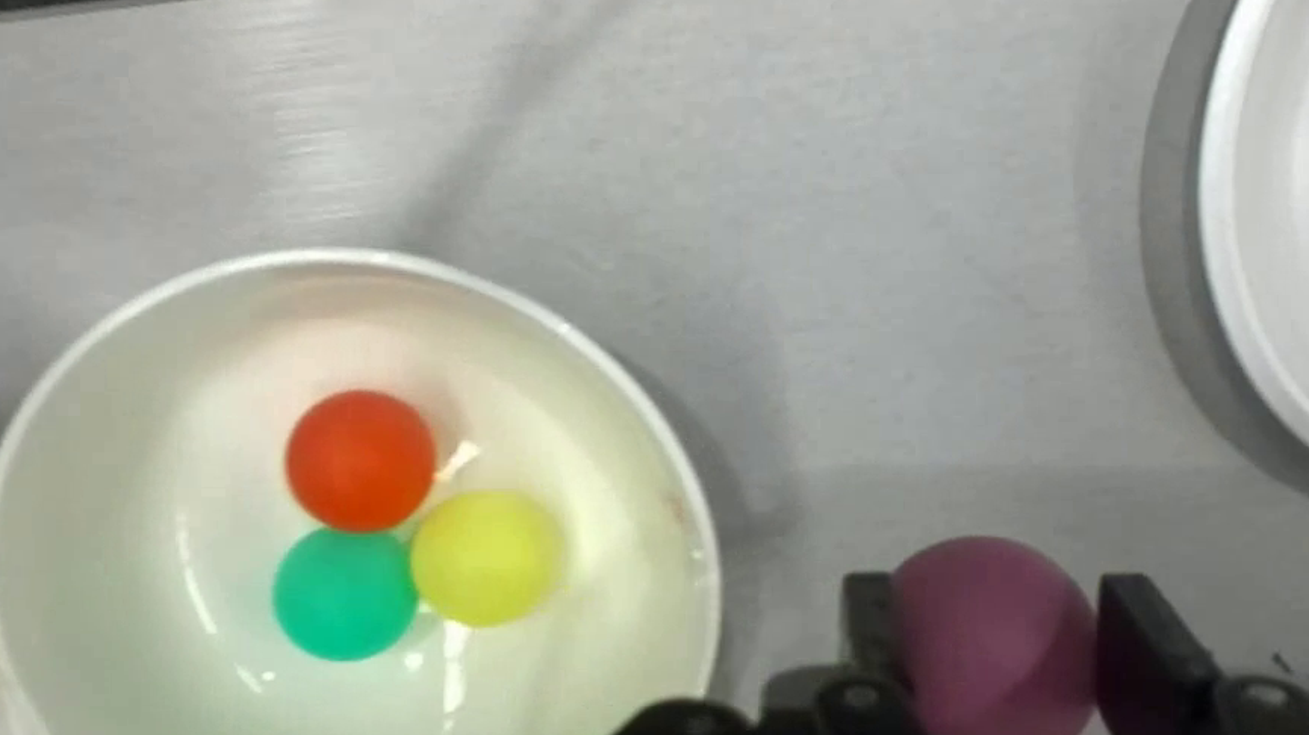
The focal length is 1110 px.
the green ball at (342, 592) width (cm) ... 4.0
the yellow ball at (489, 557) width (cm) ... 4.3
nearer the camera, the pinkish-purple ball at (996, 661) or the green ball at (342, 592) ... pinkish-purple ball
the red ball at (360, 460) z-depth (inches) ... 12.1
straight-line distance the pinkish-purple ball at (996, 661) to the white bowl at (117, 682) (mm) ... 254
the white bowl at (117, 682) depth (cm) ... 30.5
